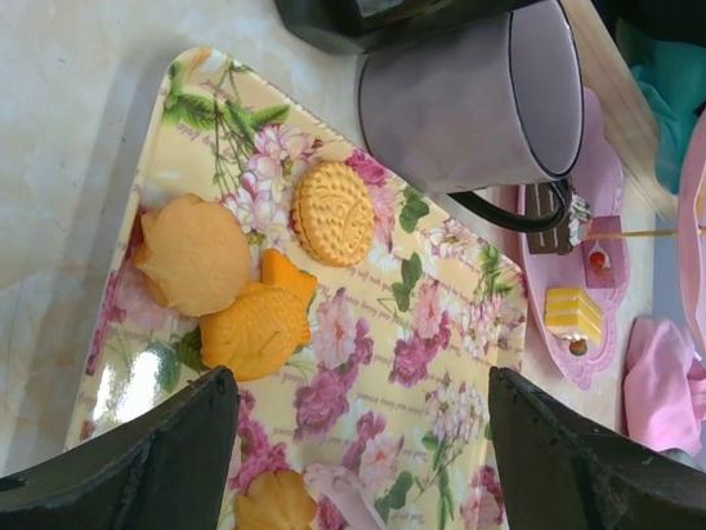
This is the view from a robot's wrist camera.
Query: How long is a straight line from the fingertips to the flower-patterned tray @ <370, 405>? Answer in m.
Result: 0.139 m
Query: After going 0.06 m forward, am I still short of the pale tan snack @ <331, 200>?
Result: Yes
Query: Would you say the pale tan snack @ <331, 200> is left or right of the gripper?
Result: Left
